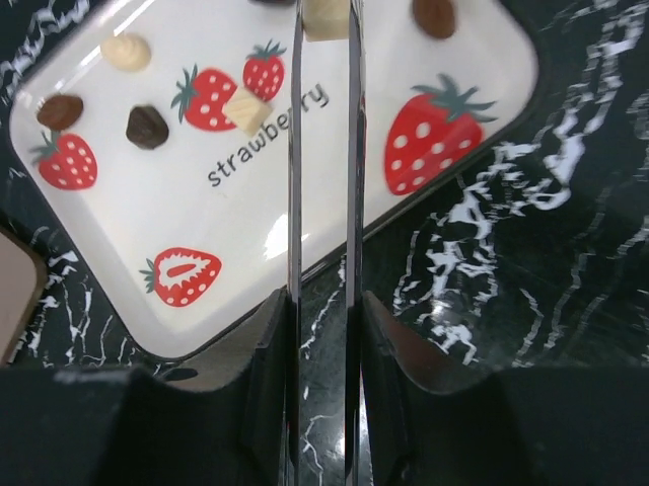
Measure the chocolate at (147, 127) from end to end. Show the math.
Real size ≈ 3.3 cm
Edges: (143, 148), (153, 107)
Size in the image = sqrt((153 - 143)^2 + (148 - 107)^2) = 42 px
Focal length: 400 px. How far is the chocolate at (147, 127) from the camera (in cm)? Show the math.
Depth = focal length * real size / size in the image = 400 * 3.3 / 42 = 31.4 cm
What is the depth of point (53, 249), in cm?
33.6
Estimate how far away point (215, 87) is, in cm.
29.7
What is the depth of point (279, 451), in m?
0.104
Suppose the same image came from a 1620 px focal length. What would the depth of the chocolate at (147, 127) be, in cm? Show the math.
Depth = focal length * real size / size in the image = 1620 * 3.3 / 42 = 127.3 cm
